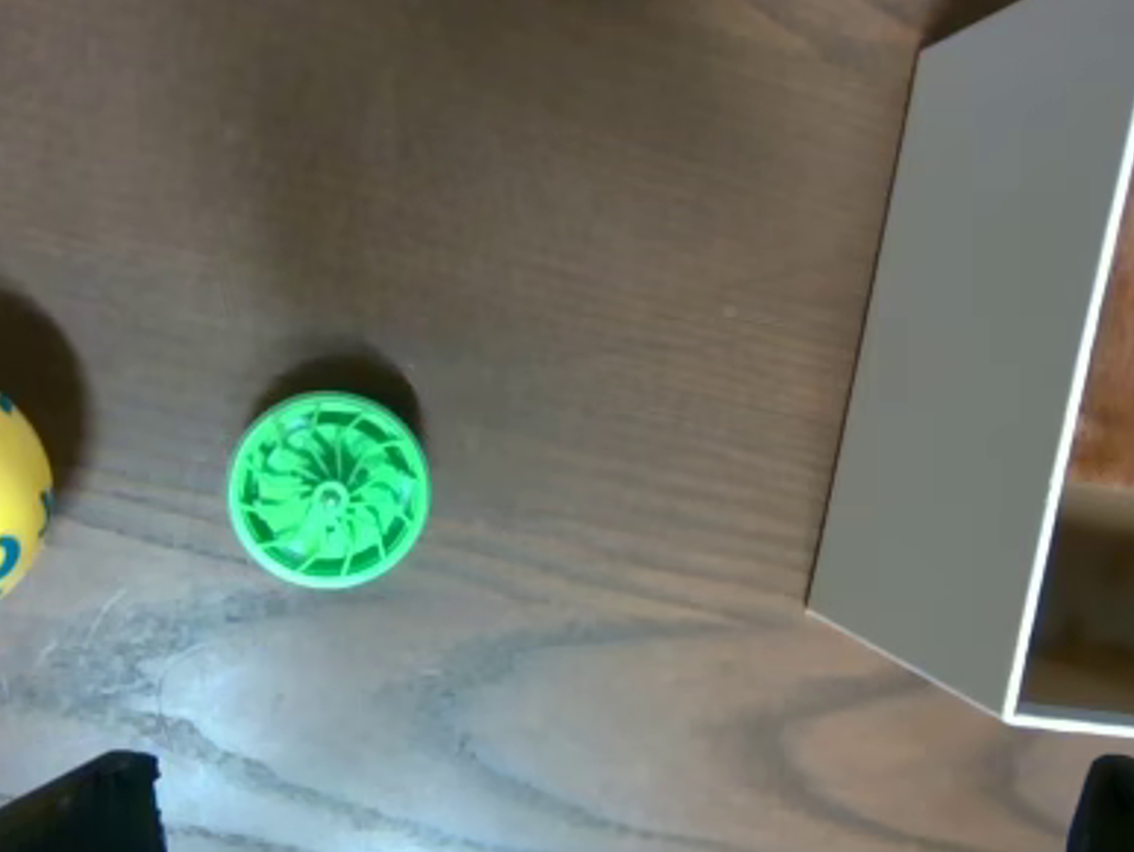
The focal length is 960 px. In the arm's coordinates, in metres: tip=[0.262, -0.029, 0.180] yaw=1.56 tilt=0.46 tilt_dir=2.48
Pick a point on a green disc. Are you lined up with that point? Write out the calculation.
Green disc: at (324, 495)
Where the gripper would land: (417, 540)
Error right in the picture ~ -0.024 m
Error up in the picture ~ 0.013 m
Picture right, in the arm's axes = (cos(yaw), sin(yaw)) = (cos(1.56), sin(1.56)) = (0.011, 1.000)
Picture up, in the arm's axes = (-sin(yaw), cos(yaw)) = (-1.000, 0.011)
Move = error right * picture right + error up * picture up = -0.024 * (0.011, 1.000) + 0.013 * (-1.000, 0.011) = (-0.013, -0.024) m
Target = tip + move = (0.262, -0.029) + (-0.013, -0.024) = (0.249, -0.053) m
Distance to move = sqrt((-0.013)**2 + (-0.024)**2) = 0.027 m
Lined up (within 0.02 m)? 0.027 >= 0.02, so no
